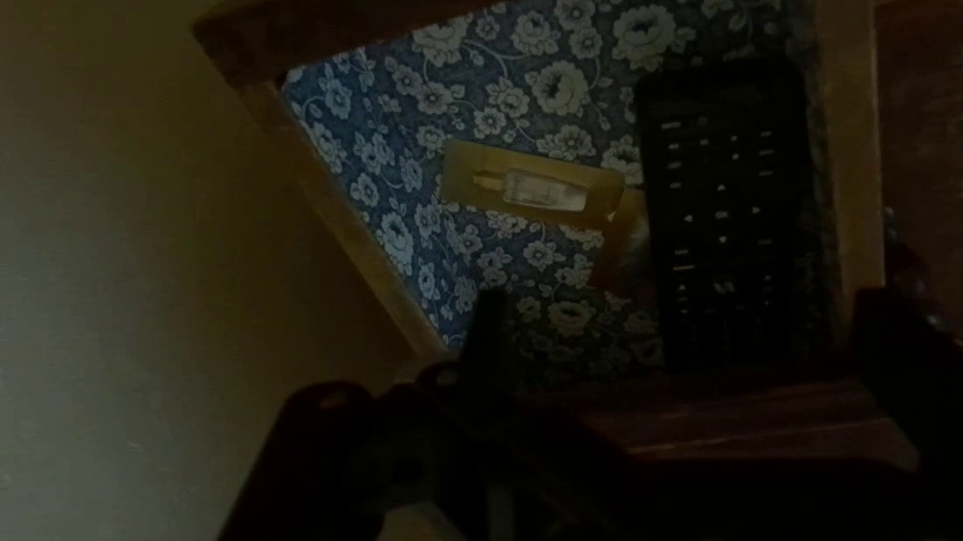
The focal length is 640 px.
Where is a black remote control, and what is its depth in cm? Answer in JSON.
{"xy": [719, 112], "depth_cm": 21.2}
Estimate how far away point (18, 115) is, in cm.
32.2
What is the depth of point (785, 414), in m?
0.219
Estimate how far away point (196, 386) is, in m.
0.385
